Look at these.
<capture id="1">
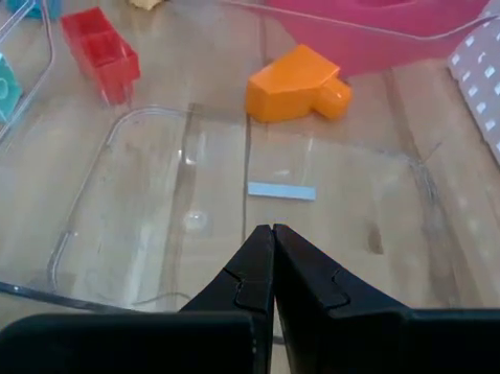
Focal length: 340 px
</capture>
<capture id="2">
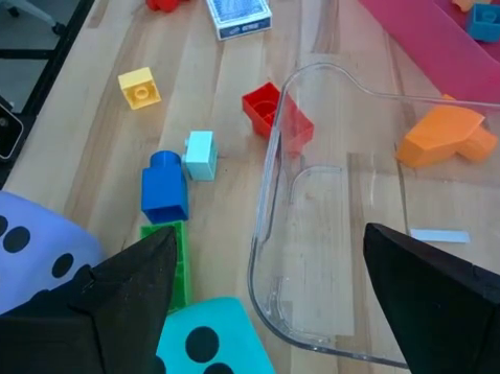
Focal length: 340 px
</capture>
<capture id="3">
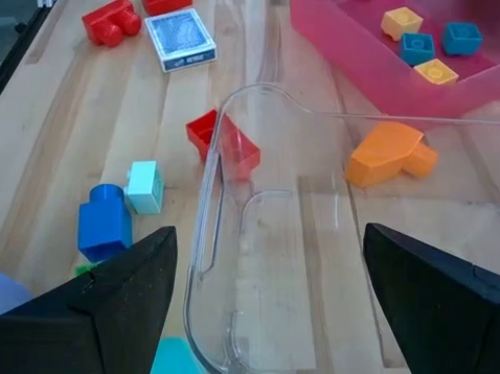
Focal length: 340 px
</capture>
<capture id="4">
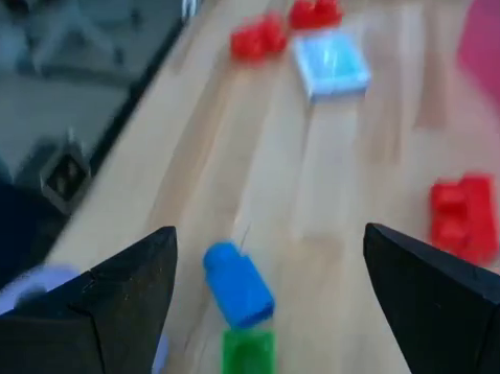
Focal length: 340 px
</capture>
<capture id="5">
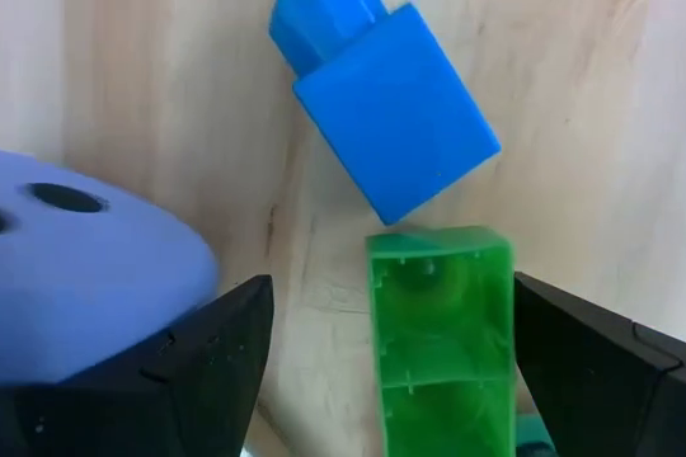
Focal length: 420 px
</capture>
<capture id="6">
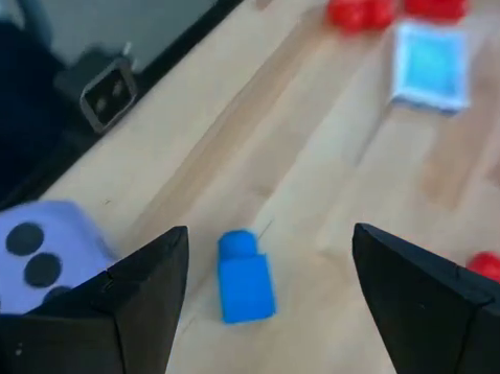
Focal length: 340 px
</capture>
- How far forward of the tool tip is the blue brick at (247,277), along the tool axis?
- 8.5 cm.
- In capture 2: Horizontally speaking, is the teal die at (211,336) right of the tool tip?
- Nope.
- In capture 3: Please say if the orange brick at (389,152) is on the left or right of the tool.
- Right.
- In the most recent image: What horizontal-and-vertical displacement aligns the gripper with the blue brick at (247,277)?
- Left: 1.0 cm; down: 7.2 cm.
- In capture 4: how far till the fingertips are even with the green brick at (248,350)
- 5.7 cm.
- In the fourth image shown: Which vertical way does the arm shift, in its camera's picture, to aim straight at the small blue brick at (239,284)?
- Down.
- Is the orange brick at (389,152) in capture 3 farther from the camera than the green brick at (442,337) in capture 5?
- Yep.
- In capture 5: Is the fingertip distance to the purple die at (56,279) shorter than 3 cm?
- Nope.
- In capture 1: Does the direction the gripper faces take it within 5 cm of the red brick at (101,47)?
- Nope.
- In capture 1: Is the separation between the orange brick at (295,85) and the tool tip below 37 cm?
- Yep.
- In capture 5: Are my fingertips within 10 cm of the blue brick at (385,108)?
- Yep.
